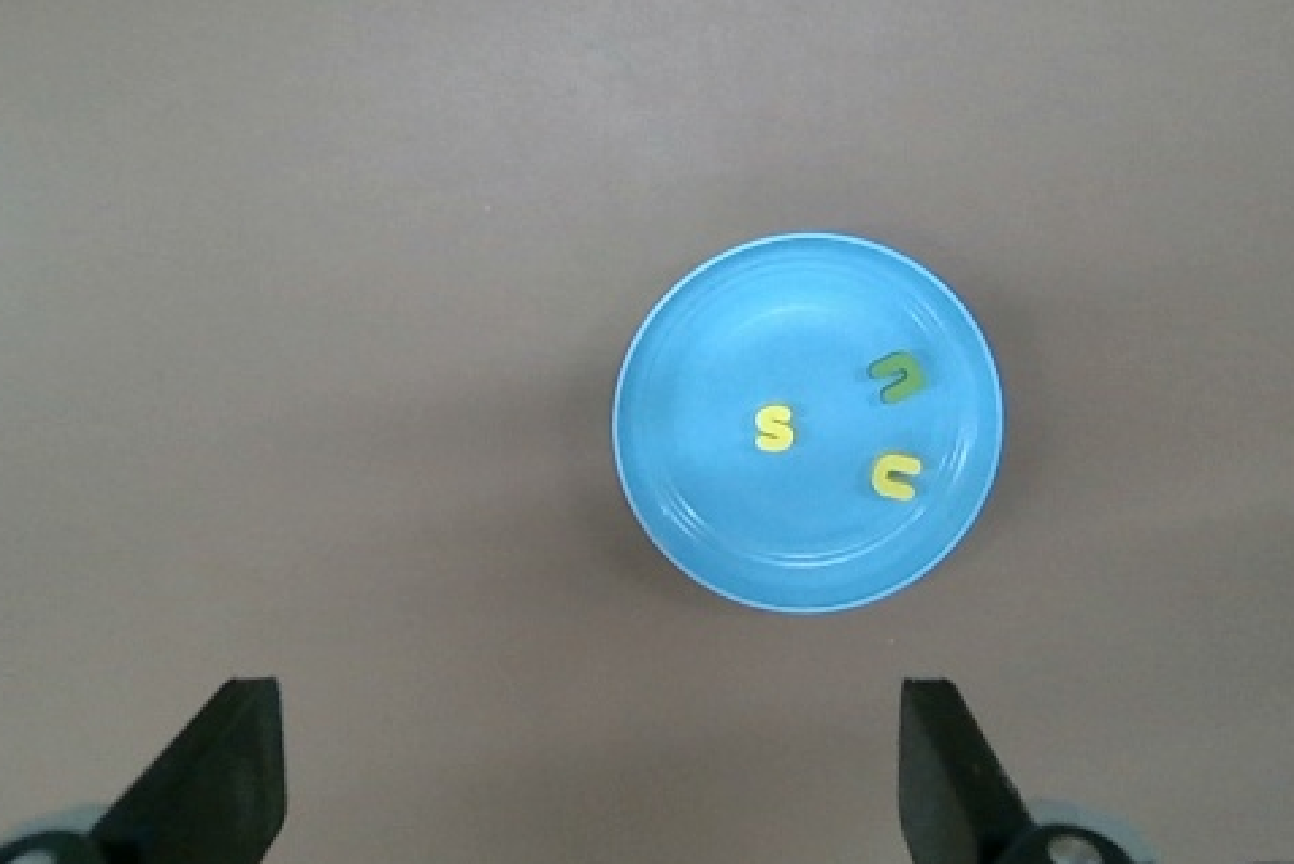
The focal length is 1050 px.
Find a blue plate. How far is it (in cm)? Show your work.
Location: (805, 421)
Edge pixels: (613, 422), (1000, 422)
Apparent size = 1000 - 613 = 387 px
Physical size: about 19.6 cm
Distance = focal length * physical size / apparent size = 1050 * 19.6 / 387 = 53.2 cm
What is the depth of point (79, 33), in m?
0.540
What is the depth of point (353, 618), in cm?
57.6
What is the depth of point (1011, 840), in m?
0.111
